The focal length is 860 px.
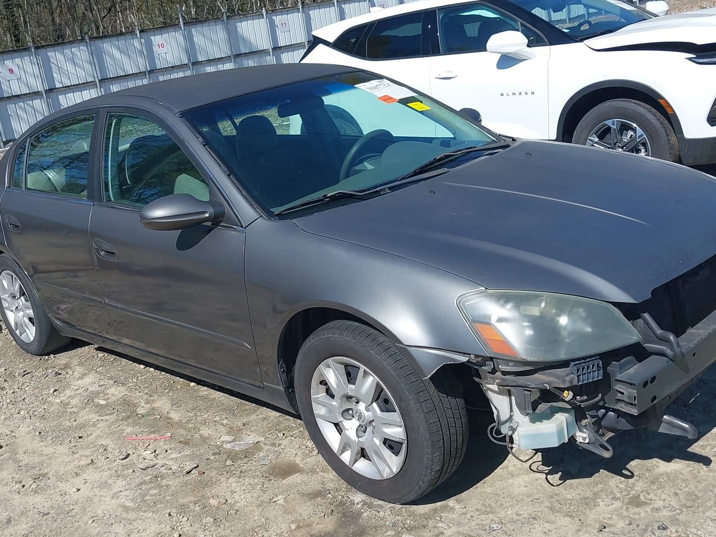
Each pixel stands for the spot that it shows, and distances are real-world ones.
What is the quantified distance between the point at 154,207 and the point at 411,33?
4.86 metres

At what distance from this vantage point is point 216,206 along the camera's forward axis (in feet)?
12.6

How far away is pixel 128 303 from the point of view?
442 centimetres

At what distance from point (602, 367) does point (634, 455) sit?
2.55 feet

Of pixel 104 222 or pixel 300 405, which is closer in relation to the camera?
pixel 300 405

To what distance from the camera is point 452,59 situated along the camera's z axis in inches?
302

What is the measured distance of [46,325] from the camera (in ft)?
17.7

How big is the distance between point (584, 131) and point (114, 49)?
14.6 metres

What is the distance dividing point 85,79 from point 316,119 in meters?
16.0

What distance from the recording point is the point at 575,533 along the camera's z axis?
321cm

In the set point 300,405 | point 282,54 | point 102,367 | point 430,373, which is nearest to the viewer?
point 430,373

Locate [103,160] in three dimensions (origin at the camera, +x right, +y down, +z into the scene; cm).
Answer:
(-135, -58, 455)

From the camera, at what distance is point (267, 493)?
377 centimetres

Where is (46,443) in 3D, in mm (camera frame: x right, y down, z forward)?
(-1671, 938, 4567)

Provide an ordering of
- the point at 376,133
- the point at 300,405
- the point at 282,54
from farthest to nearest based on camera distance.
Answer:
1. the point at 282,54
2. the point at 376,133
3. the point at 300,405

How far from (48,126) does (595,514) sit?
3.81 metres

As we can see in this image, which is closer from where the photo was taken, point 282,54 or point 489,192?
point 489,192

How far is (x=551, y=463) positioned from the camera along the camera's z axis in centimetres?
369

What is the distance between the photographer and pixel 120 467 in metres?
4.21

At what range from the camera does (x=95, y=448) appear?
14.5ft

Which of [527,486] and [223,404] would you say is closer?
[527,486]

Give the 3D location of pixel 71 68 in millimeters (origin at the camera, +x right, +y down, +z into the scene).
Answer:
(-6247, -4372, 18596)

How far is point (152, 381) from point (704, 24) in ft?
15.9
